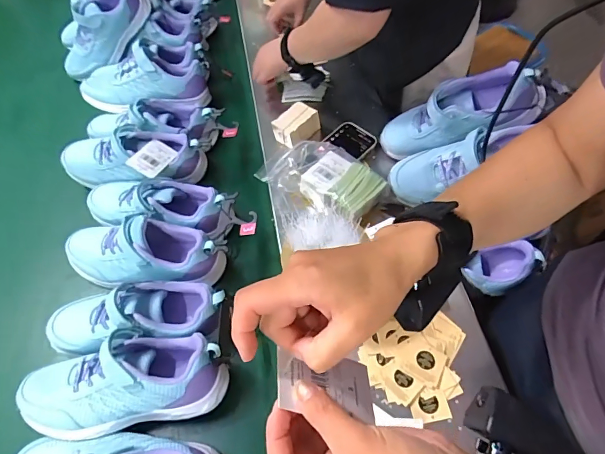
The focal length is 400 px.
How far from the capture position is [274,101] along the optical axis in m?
0.831

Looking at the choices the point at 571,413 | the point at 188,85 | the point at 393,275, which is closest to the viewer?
the point at 393,275

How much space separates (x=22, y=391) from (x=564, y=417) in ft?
1.979

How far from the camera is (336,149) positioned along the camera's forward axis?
678mm

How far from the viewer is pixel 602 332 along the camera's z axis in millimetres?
349

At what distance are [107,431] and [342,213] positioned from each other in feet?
1.313

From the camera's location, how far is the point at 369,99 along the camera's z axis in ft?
2.502

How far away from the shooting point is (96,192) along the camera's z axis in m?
0.686

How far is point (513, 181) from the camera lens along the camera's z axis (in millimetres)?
312

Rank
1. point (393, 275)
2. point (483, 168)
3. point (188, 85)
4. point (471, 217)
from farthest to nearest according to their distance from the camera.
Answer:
point (188, 85) > point (483, 168) > point (471, 217) > point (393, 275)

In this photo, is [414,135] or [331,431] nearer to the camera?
[331,431]

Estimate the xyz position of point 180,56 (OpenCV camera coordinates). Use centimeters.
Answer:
(-26.3, -36.6, 87.2)

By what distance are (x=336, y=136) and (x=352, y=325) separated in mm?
528

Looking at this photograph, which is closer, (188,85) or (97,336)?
(97,336)

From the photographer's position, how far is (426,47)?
661 mm

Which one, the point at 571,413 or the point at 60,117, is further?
the point at 60,117

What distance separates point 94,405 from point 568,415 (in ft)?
1.657

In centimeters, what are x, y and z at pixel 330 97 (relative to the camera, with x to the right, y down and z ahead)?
(5.5, -25.1, 77.8)

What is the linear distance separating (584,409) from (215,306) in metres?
0.407

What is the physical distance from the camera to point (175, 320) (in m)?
0.558

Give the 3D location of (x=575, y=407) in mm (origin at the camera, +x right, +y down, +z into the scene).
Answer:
(261, 172, 382)

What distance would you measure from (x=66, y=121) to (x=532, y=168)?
3.051 feet

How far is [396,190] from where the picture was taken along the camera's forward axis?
0.620 metres
